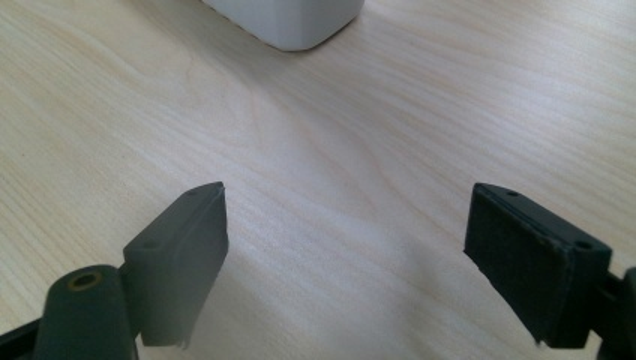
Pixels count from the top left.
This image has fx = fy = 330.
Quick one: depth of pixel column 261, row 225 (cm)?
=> From the viewpoint of this photo, pixel column 261, row 225 is 12.6 centimetres away.
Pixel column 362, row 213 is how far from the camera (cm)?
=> From where the picture was taken, pixel column 362, row 213 is about 13.1 centimetres away.
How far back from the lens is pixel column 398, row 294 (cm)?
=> Pixel column 398, row 294 lies at roughly 11.7 centimetres from the camera.
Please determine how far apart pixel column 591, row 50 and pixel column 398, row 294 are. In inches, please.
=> The direct distance between pixel column 591, row 50 and pixel column 398, row 294 works out to 7.2 inches.
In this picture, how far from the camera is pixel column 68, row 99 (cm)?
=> Pixel column 68, row 99 sits 15.1 centimetres from the camera.
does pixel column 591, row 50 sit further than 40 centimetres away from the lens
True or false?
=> False
